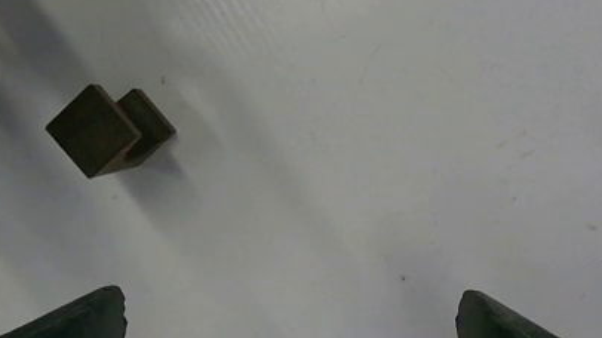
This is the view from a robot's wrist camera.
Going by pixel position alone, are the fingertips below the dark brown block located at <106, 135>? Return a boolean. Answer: True
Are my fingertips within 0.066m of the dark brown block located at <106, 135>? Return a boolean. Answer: False
